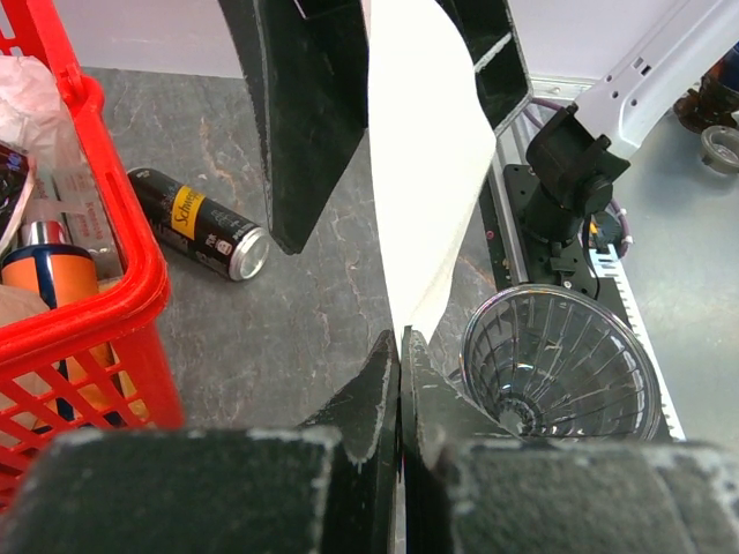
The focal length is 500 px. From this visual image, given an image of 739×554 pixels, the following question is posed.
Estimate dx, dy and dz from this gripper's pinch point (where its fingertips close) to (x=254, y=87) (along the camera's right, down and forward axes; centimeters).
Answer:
(-4.8, -8.3, 2.3)

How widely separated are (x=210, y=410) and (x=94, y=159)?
0.807 feet

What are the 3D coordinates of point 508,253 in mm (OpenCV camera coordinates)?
(158, -27, 554)

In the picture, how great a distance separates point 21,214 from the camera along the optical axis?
14.81 inches

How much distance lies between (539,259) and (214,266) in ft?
1.107

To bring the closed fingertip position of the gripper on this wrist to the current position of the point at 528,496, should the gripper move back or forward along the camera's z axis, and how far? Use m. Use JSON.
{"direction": "back", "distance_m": 0.119}

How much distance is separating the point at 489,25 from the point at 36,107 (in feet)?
1.362

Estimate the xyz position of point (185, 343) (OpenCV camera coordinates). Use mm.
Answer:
(-165, 60, 462)

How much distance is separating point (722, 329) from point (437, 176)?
533 millimetres

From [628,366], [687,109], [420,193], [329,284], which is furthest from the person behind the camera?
[687,109]

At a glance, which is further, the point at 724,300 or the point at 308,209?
the point at 724,300

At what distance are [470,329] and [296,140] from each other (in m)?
0.136

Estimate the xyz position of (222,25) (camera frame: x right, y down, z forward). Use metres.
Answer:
(-0.195, -0.335, 0.678)

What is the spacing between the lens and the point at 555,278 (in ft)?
1.722

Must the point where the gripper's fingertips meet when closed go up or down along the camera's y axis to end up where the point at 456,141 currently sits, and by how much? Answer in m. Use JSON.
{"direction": "up", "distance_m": 0.059}

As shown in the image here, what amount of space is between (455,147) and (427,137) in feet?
0.041

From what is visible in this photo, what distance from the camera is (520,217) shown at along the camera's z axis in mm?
562

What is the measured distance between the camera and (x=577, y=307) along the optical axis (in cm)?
27.7

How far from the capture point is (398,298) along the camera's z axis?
0.129 m

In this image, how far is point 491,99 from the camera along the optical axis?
175 millimetres

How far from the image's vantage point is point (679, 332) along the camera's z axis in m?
0.510

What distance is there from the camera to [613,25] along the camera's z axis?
67.8 centimetres

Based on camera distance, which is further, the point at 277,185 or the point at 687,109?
the point at 687,109

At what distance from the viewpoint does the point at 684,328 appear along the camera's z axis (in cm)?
51.3

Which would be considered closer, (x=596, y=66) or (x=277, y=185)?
(x=277, y=185)

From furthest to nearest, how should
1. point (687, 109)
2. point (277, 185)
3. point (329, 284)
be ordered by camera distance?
point (687, 109) → point (329, 284) → point (277, 185)

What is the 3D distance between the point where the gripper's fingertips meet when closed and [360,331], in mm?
336
